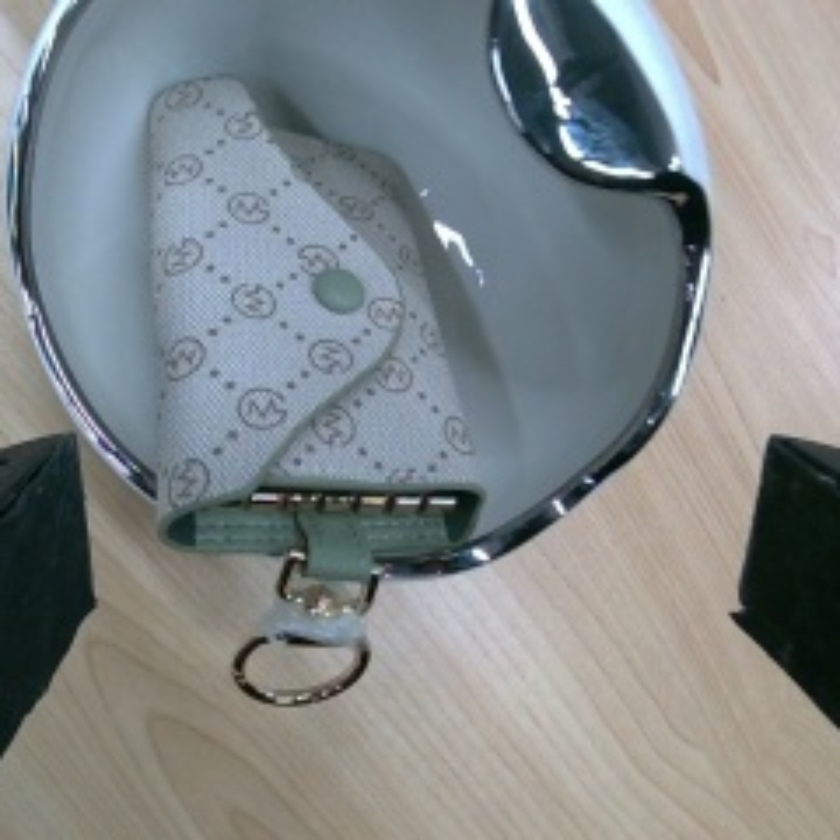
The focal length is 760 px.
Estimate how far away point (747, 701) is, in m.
0.28
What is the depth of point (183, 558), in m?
0.22
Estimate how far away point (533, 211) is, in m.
0.17
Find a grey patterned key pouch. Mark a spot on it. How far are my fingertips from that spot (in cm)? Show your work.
Where the fingertips would meet: pixel (408, 478), depth ≈ 11.2 cm
Grey patterned key pouch: pixel (316, 446), depth ≈ 13.5 cm
Forward = object depth - fingertip depth = 13.5 - 11.2 = 2.3 cm
Right of the fingertips ≈ -1.4 cm
Down from the fingertips ≈ -0.4 cm
Total distance = sqrt(forward^2 + right^2 + down^2) = sqrt(2.3^2 + (-1.4)^2 + (-0.4)^2) = 2.7 cm
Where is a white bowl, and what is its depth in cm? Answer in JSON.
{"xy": [575, 232], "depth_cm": 16.3}
